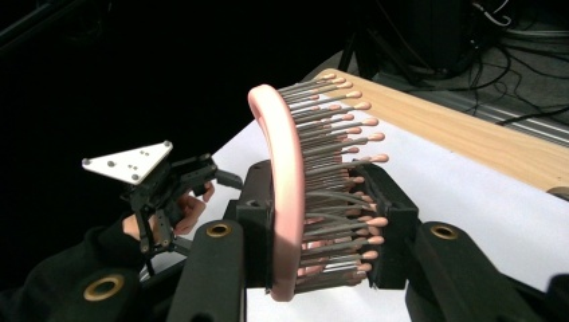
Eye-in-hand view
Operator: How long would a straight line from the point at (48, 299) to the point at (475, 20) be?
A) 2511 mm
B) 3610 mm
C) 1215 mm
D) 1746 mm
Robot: D
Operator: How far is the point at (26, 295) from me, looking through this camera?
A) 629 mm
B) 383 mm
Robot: B
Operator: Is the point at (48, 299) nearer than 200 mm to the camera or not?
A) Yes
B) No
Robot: B
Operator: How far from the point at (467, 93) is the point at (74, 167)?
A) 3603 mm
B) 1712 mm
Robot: B
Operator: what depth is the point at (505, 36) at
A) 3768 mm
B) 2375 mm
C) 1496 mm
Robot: C
